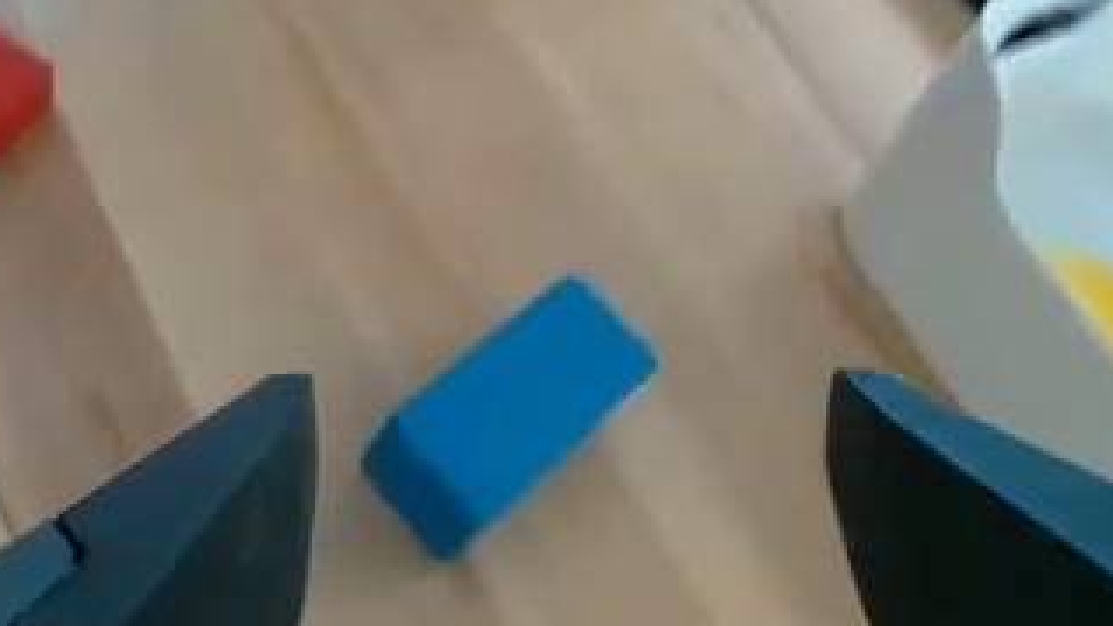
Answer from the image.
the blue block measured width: 3.1cm
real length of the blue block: 6.5cm
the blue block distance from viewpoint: 23.3cm
